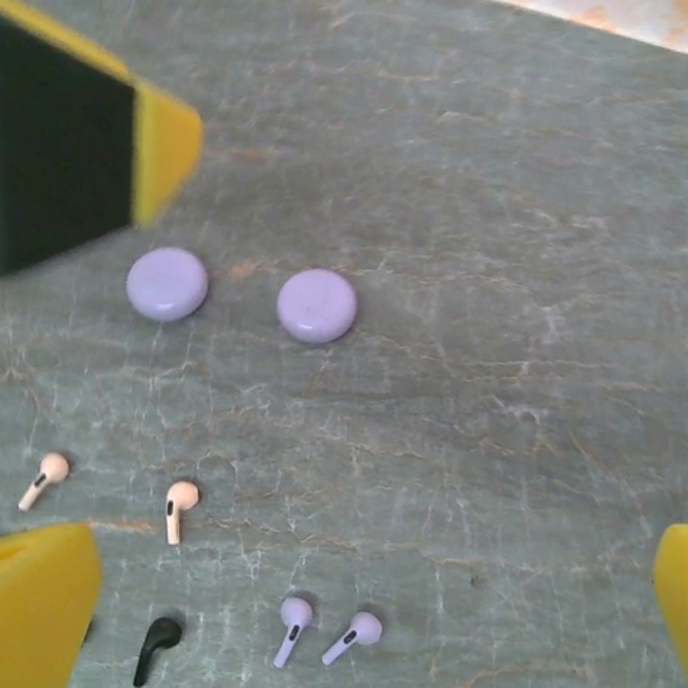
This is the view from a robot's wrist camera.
Query: From the viewpoint of someone standing in front of the camera but facing away from the lens, on which side, left or right, does the tiny pink earbud at (55, 466) sit relative to the round lavender disc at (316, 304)?
Result: left
Query: Cropping away the lower part of the picture bit by bit, which of the round lavender disc or the tiny pink earbud at (55, 466) is the last to remain?
Result: the round lavender disc
Query: A scanner reads this picture one horizontal line at a time, beginning with the bottom line. Which of the round lavender disc or the tiny pink earbud at (55, 466) does it reach first?
Result: the tiny pink earbud
Query: Pushing the round lavender disc away from the tiny pink earbud at (55, 466): left or right, camera view?
Result: right
